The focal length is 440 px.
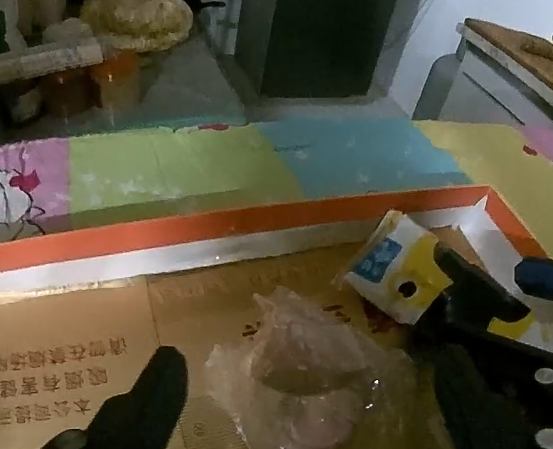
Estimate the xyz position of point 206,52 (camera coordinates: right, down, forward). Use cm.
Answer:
(-18.3, -43.6, 103.9)

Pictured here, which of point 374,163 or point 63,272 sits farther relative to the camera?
point 374,163

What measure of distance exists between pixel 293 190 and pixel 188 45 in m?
0.95

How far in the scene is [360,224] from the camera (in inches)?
8.42

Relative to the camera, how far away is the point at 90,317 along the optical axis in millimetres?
168

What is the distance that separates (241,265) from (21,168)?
0.503ft

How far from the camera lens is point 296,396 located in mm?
121

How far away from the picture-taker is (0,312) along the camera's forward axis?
0.16m

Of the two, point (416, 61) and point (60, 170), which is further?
point (416, 61)

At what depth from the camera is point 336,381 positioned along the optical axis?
0.12 m

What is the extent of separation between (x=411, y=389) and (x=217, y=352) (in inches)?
3.23

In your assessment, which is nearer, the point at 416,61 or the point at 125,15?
the point at 125,15

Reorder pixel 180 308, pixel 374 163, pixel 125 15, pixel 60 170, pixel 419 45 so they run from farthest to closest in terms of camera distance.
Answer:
pixel 419 45
pixel 125 15
pixel 374 163
pixel 60 170
pixel 180 308

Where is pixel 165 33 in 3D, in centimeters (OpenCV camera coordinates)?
(-28.1, -47.0, 98.3)

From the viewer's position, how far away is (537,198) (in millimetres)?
295

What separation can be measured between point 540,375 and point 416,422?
6.7cm

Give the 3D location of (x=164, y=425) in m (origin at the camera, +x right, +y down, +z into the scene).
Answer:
(-0.027, 0.046, 0.091)

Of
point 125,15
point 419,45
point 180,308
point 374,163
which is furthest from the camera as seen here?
point 419,45

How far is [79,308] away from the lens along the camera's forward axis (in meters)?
0.17

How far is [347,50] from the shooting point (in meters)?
1.90

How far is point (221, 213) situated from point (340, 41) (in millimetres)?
1892

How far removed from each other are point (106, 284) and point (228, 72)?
2007mm

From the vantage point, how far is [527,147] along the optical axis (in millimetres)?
357
